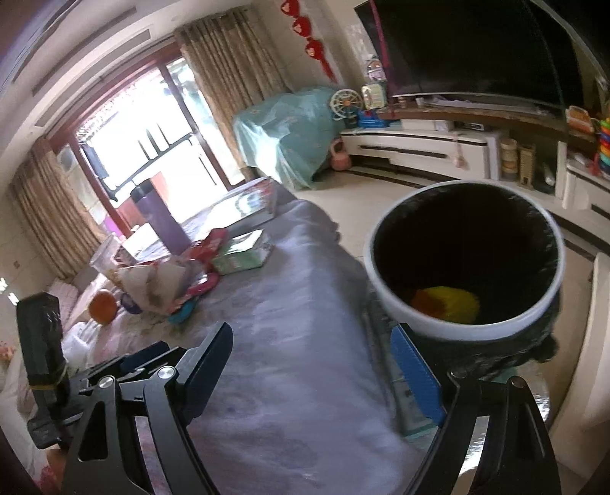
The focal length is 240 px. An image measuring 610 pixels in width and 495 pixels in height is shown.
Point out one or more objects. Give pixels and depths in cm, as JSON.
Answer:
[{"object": "trash bin", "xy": [463, 263], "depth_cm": 26.5}]

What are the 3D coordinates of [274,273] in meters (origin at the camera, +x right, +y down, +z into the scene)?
(-0.041, 0.014, 0.276)

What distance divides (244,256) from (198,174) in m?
3.586

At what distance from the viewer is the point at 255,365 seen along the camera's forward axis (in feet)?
0.634

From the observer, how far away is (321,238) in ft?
1.042

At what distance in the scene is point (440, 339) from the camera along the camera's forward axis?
13.8 cm

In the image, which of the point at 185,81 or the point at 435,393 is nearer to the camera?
the point at 435,393

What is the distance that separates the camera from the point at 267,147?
1673 mm

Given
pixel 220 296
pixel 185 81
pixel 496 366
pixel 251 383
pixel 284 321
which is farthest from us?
pixel 185 81

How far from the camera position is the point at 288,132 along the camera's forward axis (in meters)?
1.537

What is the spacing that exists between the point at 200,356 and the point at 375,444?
13.4cm

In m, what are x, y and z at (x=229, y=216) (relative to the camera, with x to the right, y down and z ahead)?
(-0.157, -0.090, 0.438)

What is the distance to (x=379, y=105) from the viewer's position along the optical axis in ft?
4.090

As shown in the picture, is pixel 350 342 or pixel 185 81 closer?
pixel 350 342

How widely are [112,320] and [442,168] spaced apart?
1493mm

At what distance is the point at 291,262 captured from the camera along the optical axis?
0.905 feet

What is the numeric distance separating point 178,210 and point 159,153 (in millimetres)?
989

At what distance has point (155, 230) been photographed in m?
0.438
